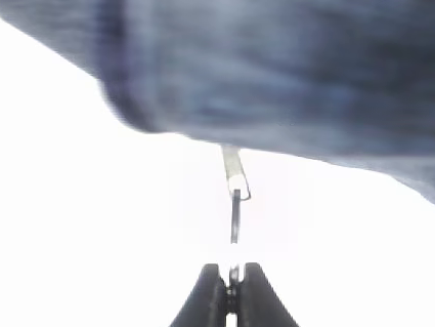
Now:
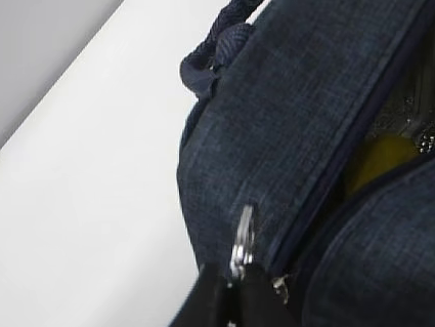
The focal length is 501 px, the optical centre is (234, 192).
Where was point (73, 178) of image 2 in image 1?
out of view
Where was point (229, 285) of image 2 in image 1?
on the gripper
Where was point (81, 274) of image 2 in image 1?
out of view
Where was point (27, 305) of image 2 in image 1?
out of view
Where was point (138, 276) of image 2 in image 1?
[16, 186]
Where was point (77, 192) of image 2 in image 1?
out of view
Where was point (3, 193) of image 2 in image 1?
out of view
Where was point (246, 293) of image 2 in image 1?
on the gripper
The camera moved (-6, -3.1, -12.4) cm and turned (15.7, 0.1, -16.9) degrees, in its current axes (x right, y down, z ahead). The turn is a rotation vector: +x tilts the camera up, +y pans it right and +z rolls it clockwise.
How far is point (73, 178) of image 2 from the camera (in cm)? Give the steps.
Same point in image 1: out of view, so can't triangulate
Estimated depth ~ 54.7 cm
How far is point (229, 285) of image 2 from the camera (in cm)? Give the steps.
Same point in image 1: it moves with the camera, so can't triangulate
Estimated depth ~ 10.4 cm
